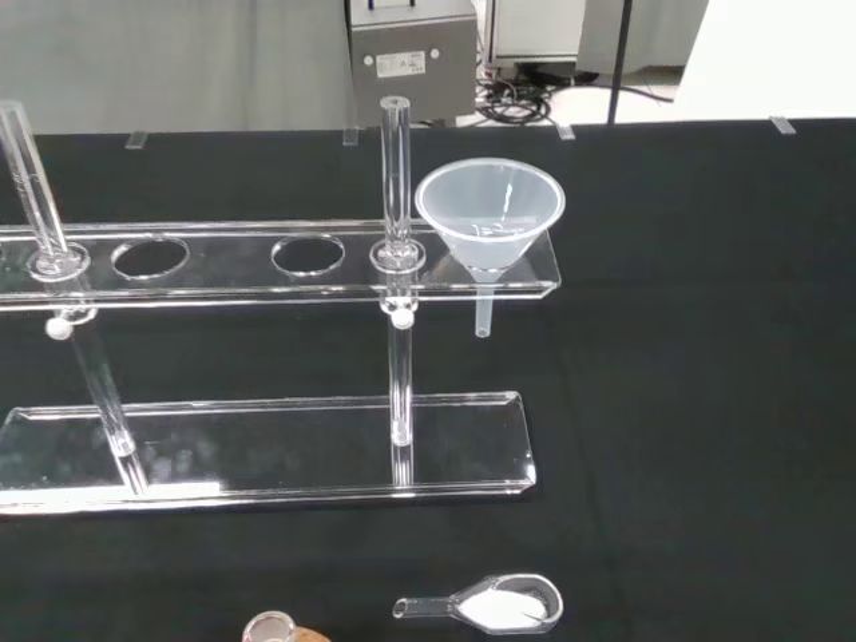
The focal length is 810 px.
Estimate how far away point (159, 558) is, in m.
0.557
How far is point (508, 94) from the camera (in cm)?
258.7
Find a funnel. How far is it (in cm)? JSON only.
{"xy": [488, 206], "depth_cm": 53.2}
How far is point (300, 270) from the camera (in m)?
0.519
